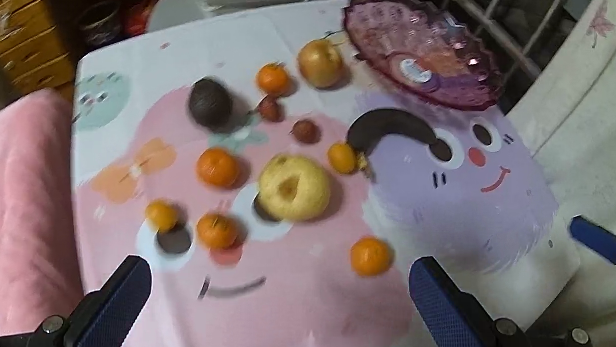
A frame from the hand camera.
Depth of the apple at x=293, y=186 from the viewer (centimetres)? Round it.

30 centimetres

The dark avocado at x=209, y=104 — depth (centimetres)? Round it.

34 centimetres

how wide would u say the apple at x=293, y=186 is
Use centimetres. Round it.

7 centimetres

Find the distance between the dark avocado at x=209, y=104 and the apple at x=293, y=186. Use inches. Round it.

5 inches

